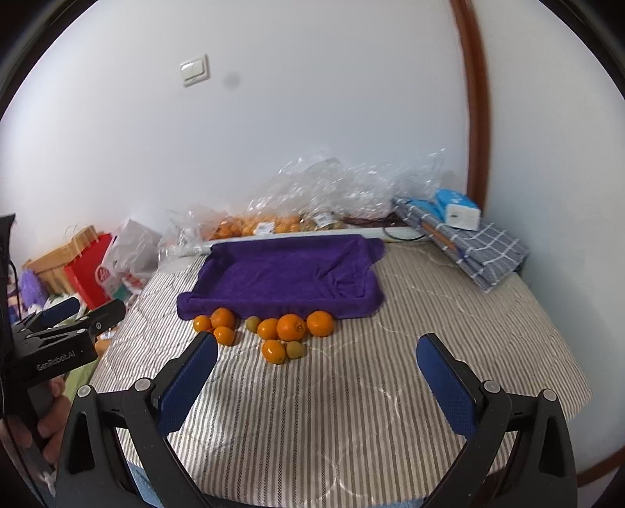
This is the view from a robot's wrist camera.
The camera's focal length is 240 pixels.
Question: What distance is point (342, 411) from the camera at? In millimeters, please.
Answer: 250

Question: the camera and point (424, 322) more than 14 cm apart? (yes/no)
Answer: Yes.

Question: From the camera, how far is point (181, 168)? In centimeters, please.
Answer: 61.5

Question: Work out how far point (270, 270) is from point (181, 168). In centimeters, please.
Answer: 46.5

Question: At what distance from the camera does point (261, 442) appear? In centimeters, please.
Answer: 22.1

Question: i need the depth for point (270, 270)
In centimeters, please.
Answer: 49.8

